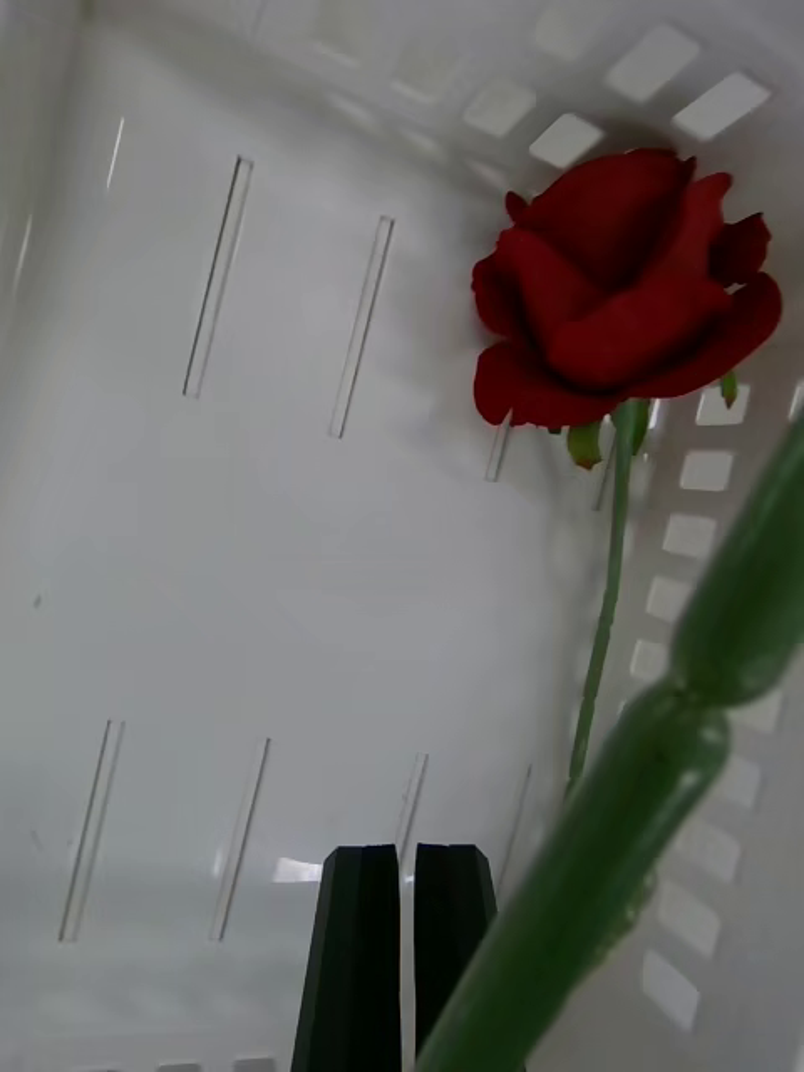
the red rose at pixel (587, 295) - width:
8 cm.
